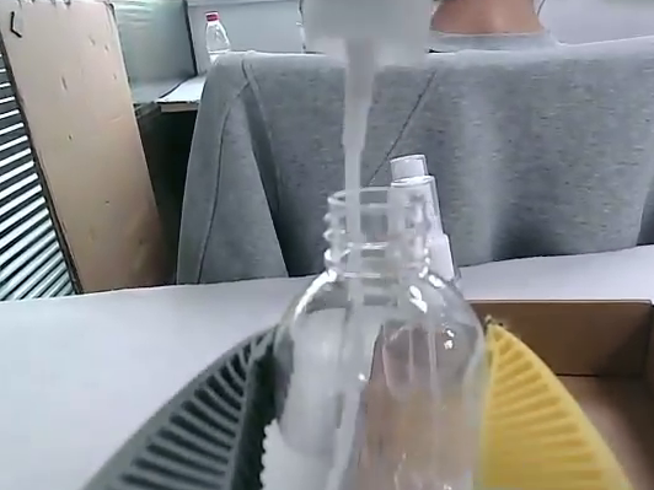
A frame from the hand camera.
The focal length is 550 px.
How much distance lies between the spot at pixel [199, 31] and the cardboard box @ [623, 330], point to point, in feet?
~7.1 feet.
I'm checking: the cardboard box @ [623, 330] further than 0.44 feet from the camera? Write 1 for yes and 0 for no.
1
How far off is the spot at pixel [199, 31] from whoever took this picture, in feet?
~7.2 feet.
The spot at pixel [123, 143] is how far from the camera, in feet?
~4.4 feet.
